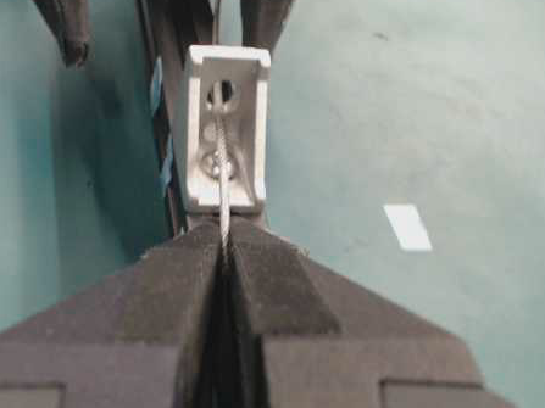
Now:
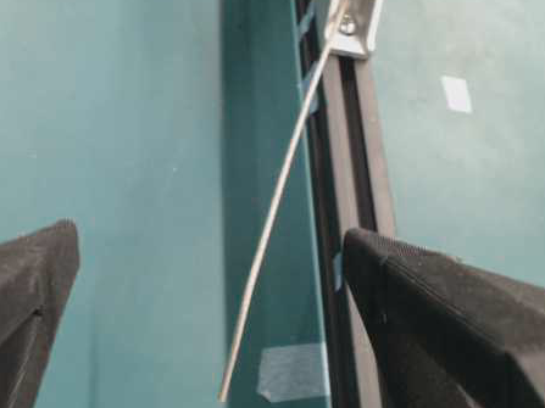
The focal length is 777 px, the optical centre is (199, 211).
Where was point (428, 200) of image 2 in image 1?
hidden
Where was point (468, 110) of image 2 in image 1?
[428, 246]
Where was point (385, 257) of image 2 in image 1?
on the gripper
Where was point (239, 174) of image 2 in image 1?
out of view
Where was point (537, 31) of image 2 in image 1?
[496, 122]
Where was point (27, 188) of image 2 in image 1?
out of view
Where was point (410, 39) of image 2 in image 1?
[331, 162]
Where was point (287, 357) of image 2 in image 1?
out of view
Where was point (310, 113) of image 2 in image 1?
hidden
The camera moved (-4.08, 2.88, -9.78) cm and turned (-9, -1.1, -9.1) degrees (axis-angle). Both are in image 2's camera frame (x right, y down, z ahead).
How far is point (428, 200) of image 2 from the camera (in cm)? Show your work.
Same point in image 1: hidden, so can't triangulate
Estimated depth ≈ 30.4 cm
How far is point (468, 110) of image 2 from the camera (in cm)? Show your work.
Same point in image 1: (428, 246)
Lens distortion: small
With the camera's turn undone = (428, 246) rotated by (9, 1.1, 9.1) degrees = (446, 161)
Parallax in y = 161 − 110 = 51 px
Pixels from centre = 161 − 211 = -50 px
Depth = (focal length × move down − pixels from centre × move ahead) ÷ parallax = (777 × 2.88 − (-50) × (-9.78)) ÷ 51 = (2237.76 − 489) ÷ 51 = 1748.76 ÷ 51 = 34.3 cm
